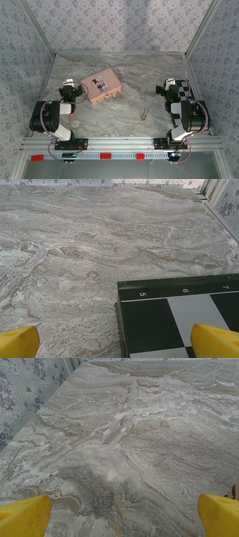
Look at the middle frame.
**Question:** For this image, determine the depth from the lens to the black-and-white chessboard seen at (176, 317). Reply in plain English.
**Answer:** Depth: 0.123 m.

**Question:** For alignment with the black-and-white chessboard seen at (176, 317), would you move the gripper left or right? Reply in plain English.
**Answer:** It's right for the black-and-white chessboard seen at (176, 317).

